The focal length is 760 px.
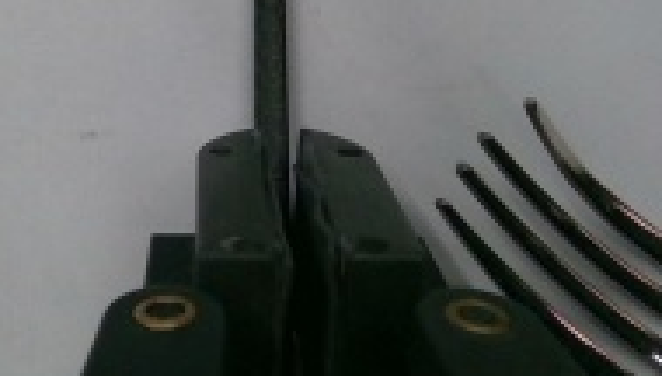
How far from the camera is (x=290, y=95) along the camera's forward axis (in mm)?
119

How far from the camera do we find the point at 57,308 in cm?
10.6

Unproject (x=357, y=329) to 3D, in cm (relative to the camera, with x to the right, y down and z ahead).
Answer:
(0.2, 1.3, 7.5)

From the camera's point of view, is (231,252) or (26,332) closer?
(231,252)

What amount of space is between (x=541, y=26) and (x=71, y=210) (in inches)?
3.15

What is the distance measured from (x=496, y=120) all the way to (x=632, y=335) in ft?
0.12

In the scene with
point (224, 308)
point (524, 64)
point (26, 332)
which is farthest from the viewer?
point (524, 64)

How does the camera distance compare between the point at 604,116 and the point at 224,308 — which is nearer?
the point at 224,308

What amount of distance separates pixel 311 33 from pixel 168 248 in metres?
0.05

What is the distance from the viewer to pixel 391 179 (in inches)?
4.60

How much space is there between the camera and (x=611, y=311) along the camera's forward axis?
0.11 meters

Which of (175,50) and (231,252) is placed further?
(175,50)

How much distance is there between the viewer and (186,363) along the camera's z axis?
6.2 cm

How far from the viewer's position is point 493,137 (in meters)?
0.12

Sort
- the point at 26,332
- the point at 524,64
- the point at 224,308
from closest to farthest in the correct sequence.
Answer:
the point at 224,308 → the point at 26,332 → the point at 524,64

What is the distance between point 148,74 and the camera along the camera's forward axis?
118 mm

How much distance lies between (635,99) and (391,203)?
60 millimetres

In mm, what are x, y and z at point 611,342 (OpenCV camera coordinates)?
(37, 21, 113)

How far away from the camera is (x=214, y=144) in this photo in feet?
0.34

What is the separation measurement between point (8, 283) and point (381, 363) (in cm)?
5.9

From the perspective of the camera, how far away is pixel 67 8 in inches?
4.72

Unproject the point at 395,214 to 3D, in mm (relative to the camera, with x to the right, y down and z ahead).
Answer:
(6, 3, 80)

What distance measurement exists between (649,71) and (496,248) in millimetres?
39
